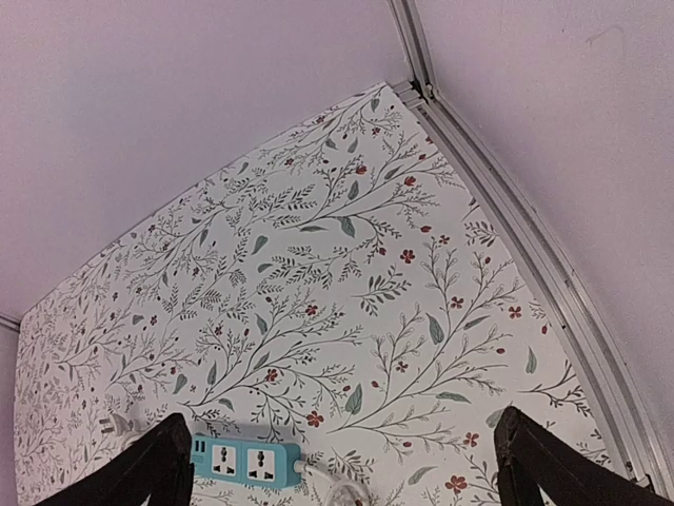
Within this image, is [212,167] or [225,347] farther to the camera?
[212,167]

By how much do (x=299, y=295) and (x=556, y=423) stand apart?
319 millimetres

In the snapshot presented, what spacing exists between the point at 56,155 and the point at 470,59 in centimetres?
65.0

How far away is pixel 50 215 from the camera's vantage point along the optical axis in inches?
21.65

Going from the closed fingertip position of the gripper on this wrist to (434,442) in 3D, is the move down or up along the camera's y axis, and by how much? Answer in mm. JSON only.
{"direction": "down", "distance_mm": 131}

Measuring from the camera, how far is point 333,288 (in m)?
0.42

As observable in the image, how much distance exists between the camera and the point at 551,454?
63mm

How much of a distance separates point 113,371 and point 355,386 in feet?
1.39

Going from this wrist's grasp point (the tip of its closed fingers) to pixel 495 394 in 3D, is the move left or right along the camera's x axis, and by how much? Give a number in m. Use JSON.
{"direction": "right", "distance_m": 0.148}

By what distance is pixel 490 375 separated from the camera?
314 mm

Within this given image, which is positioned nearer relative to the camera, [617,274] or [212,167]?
[617,274]

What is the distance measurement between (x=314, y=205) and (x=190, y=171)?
0.875 ft

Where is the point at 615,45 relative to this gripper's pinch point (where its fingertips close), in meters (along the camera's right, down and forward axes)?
(0.180, -0.187, 0.067)

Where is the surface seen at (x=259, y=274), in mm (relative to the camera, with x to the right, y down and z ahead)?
(-105, 31, 471)

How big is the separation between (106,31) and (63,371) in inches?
24.80

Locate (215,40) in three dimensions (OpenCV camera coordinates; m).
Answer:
(-0.173, -0.295, 0.426)

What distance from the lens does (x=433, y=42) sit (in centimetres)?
45.7

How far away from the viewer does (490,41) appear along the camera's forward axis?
12.27 inches

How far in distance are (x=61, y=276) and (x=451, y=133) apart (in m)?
0.88

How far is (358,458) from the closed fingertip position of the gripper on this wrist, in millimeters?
278

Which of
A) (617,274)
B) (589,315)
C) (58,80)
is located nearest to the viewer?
(617,274)

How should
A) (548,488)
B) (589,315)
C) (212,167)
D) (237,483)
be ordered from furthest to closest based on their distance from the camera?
(212,167) → (237,483) → (589,315) → (548,488)

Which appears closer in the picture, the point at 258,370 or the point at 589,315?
the point at 589,315

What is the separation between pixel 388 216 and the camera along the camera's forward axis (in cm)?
43.7

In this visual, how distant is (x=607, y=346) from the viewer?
29.6 centimetres

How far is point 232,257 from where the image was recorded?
0.50 meters

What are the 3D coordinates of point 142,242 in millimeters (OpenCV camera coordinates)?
(-369, -15, 611)
